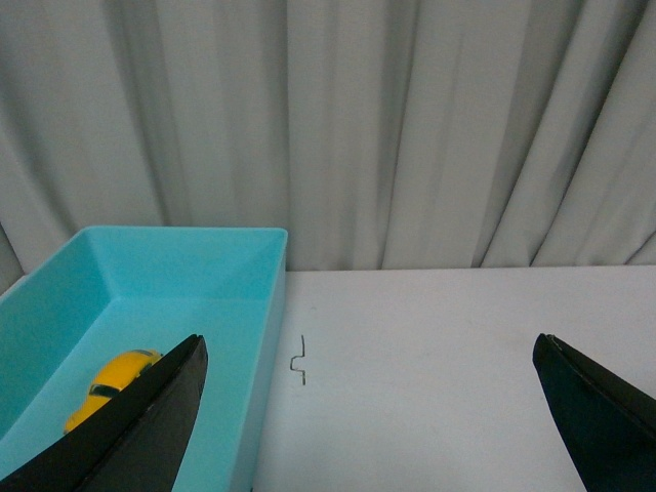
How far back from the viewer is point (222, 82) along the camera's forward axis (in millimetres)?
422

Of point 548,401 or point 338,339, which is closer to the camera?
point 548,401

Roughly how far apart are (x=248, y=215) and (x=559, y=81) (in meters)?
0.379

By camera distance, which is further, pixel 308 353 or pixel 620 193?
pixel 620 193

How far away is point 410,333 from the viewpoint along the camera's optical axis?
18.62 inches

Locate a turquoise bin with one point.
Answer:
[185, 276]

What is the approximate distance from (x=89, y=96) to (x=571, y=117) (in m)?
0.523

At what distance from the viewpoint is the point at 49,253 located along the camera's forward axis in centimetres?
54.4

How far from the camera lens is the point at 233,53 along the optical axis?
0.407m

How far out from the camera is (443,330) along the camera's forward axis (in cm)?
47.9

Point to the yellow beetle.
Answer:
[114,385]

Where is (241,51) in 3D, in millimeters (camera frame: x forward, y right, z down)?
(406, -86, -200)

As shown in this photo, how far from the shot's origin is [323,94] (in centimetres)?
42.7

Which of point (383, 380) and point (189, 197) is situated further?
point (189, 197)

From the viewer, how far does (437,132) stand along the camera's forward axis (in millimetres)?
449

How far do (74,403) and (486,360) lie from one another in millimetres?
416

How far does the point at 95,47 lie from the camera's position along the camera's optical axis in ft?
1.295

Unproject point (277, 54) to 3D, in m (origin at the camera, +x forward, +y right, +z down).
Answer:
(0.415, -0.051, -0.201)

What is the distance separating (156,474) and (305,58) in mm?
401
